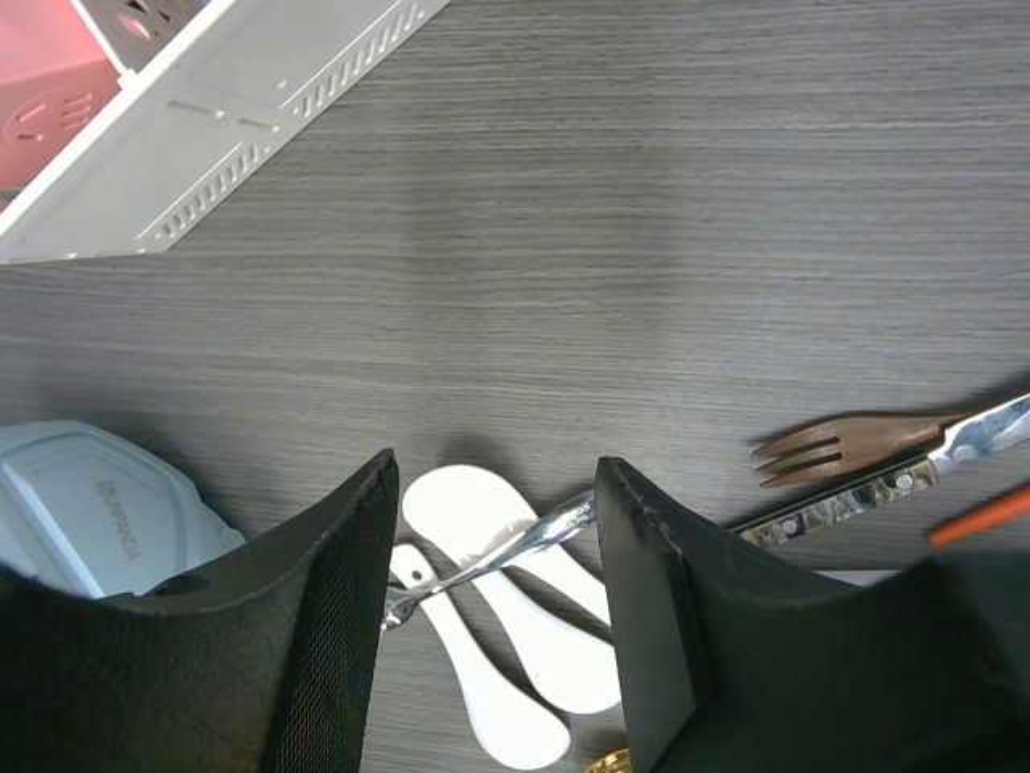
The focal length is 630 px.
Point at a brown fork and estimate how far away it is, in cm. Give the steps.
Location: (845, 443)
Edges: (856, 414), (868, 466)
Apparent span = √((868 − 856)² + (466 − 414)²) = 53 px
Physical span ≈ 2.2 cm
Depth = focal length × physical span ÷ apparent span = 630 × 2.2 ÷ 53 = 26.2 cm
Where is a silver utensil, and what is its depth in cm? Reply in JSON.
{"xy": [576, 514], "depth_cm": 26.7}
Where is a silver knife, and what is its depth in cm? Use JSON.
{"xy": [992, 430], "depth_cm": 23.4}
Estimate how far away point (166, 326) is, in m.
0.286
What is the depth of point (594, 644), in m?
0.285
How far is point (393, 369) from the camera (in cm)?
27.5
